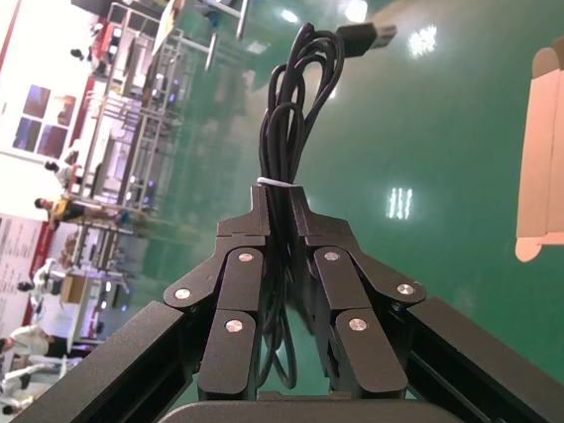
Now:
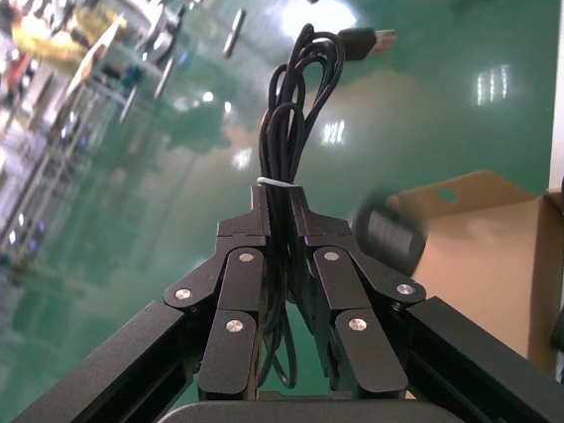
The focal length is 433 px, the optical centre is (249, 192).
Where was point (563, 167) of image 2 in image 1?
out of view
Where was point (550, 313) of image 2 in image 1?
out of view
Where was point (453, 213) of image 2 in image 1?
out of view
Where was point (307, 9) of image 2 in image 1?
out of view
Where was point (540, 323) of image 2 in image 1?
out of view
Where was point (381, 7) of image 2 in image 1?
out of view
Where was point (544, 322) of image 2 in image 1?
out of view
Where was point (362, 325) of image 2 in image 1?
on the gripper
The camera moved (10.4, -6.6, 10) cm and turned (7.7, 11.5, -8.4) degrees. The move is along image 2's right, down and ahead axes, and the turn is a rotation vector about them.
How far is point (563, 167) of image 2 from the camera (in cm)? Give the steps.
In image 1: out of view, so can't triangulate
Depth ~ 45.6 cm
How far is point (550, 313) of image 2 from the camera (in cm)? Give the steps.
In image 1: out of view, so can't triangulate
Depth ~ 38.3 cm
